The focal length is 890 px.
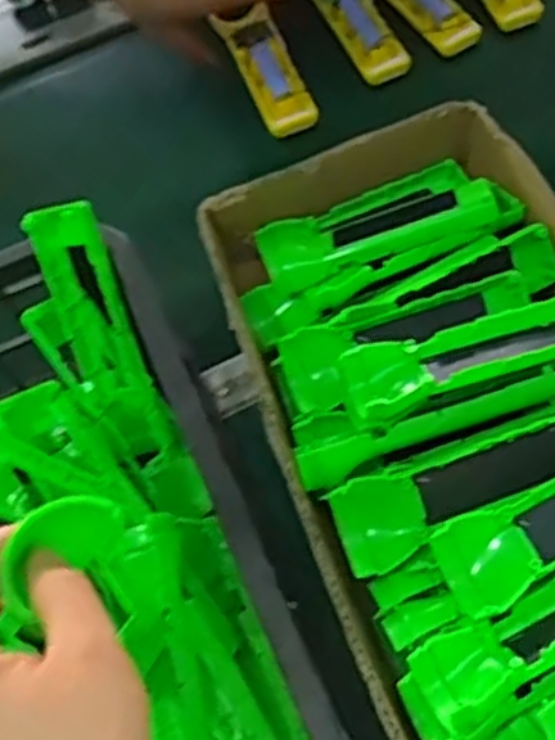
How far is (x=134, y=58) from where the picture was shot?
82.7cm

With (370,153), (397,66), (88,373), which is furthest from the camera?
(397,66)

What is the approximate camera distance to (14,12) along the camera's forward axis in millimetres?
955

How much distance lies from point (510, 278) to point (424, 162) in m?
0.130

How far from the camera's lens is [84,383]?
574mm

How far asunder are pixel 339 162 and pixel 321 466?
0.235m

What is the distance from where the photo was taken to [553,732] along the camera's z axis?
39.9cm

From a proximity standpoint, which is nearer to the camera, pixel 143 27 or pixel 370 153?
pixel 370 153

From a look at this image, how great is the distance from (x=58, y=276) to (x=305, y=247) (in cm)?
17.1

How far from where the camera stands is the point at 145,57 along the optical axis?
820 millimetres

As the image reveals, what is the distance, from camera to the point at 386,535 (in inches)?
19.34

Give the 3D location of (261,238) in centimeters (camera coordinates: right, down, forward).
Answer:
(-1.0, -9.9, 67.1)

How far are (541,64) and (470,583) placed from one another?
0.543m

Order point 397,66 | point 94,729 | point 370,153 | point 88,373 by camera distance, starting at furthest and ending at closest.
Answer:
point 397,66, point 370,153, point 88,373, point 94,729

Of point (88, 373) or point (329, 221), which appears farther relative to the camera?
point (329, 221)

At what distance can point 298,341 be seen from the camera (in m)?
0.558

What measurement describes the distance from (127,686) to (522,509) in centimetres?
23.9

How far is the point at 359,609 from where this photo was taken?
481 mm

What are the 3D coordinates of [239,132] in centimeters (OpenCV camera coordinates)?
(-3.2, -21.5, 81.0)

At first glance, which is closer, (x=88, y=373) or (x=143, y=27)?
(x=88, y=373)

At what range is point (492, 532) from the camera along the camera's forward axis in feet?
1.536

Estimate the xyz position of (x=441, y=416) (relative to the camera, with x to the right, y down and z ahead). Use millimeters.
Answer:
(96, 27, 510)

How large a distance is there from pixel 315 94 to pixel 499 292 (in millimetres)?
299
